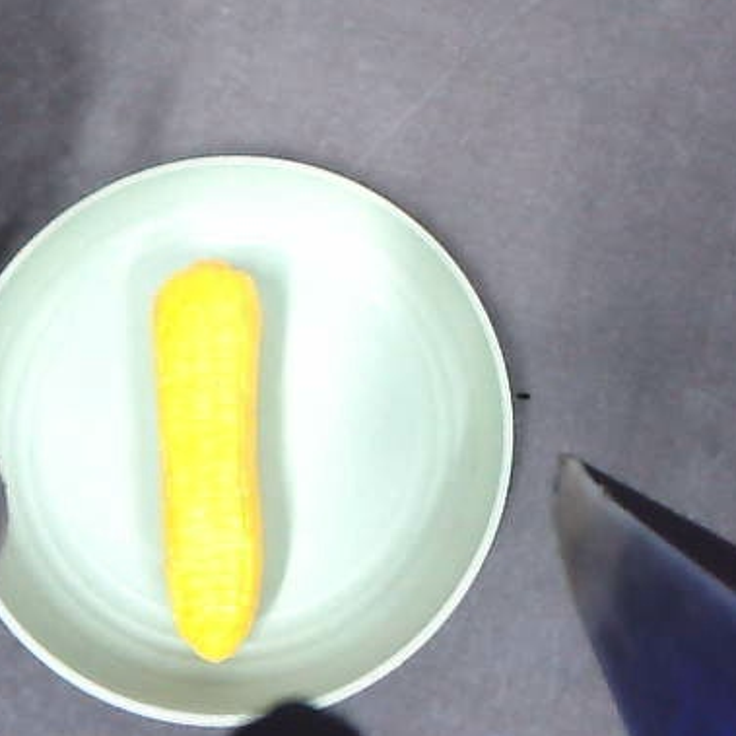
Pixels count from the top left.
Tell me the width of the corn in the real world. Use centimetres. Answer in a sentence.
Measured across, the corn comes to 3.3 cm.
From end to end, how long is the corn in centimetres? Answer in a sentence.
In the real world, the longest dimension of the corn is about 13.4 cm.
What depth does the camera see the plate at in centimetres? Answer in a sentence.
The depth of the plate is 32.7 cm.
